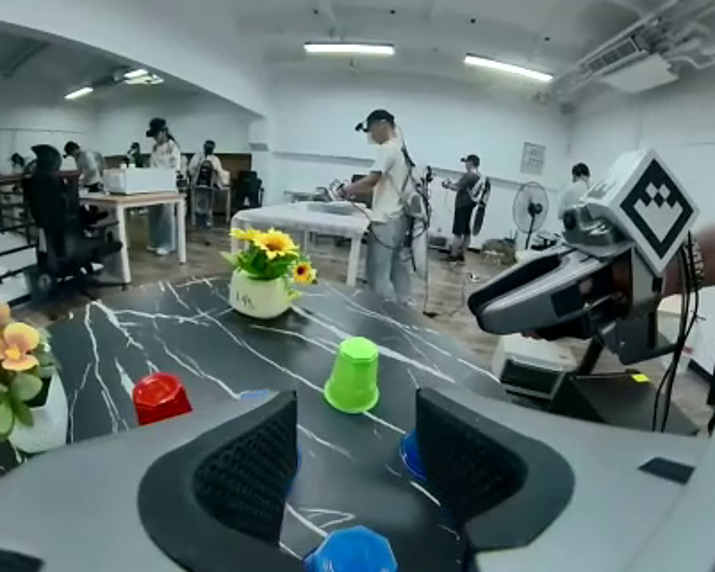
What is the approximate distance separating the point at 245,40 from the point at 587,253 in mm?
5232

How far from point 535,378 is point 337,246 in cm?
328.5

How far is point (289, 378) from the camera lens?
376 mm

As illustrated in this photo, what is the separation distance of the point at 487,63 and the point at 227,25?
3.761m

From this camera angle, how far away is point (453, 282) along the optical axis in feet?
10.889

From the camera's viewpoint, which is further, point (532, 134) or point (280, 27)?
point (532, 134)

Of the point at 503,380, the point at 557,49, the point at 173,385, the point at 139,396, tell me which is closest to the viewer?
the point at 139,396

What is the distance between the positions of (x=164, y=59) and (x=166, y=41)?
0.717ft

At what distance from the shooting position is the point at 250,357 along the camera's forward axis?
40.5cm

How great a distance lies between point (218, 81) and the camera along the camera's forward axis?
2.985 metres

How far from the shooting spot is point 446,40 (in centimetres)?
297.0

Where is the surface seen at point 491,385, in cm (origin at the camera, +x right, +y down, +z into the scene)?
(22.0, 16.8, 41.2)

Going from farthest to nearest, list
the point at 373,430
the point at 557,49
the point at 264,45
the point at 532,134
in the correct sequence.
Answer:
the point at 532,134
the point at 264,45
the point at 557,49
the point at 373,430

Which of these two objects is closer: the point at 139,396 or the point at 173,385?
the point at 139,396

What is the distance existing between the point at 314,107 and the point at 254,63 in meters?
1.338

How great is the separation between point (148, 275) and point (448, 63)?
5.237 meters

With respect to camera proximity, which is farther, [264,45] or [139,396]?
[264,45]

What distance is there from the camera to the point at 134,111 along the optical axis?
3.752 meters

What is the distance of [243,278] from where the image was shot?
49.8cm

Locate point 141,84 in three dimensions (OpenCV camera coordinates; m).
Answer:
(-4.290, -3.886, 3.577)

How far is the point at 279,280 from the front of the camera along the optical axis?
0.506 m

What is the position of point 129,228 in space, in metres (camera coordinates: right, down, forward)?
(-3.721, -0.859, 3.540)

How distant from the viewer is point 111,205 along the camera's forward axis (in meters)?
1.783
